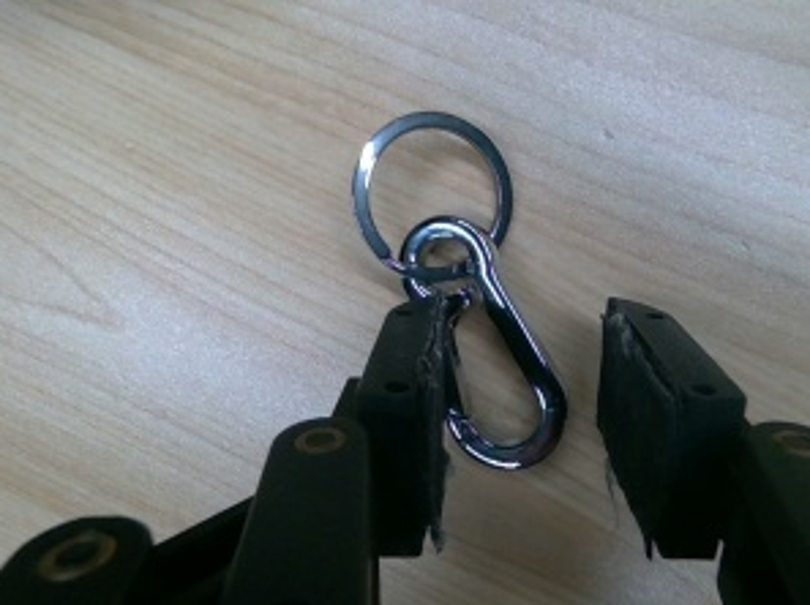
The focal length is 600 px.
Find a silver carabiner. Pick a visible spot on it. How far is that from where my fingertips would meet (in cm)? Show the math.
Where the fingertips would meet: pixel (523, 361), depth ~ 11.2 cm
Silver carabiner: pixel (511, 456), depth ~ 11.4 cm
Forward = object depth - fingertip depth = 11.4 - 11.2 = 0.2 cm
Right of the fingertips ~ -0.2 cm
Down from the fingertips ~ 1.9 cm
Distance = sqrt(forward**2 + right**2 + down**2) = sqrt(0.2**2 + (-0.2)**2 + 1.9**2) = 1.9 cm
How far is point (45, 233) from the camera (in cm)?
11.7
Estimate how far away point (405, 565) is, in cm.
11.9
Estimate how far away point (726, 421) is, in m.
0.07
